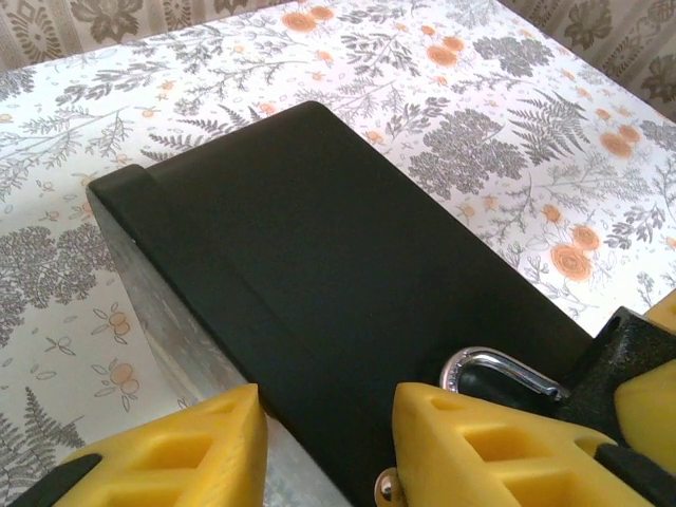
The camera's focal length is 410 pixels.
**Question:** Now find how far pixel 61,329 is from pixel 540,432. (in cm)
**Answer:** My estimate is 28.3 centimeters.

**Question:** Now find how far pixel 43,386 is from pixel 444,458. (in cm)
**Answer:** My estimate is 26.1 centimeters.

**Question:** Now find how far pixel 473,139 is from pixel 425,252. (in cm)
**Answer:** My estimate is 36.0 centimeters.

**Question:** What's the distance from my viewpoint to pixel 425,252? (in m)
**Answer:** 0.125 meters, roughly.

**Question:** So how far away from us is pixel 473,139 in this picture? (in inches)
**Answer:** 17.4 inches or so.

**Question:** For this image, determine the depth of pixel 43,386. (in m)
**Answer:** Approximately 0.239 meters.

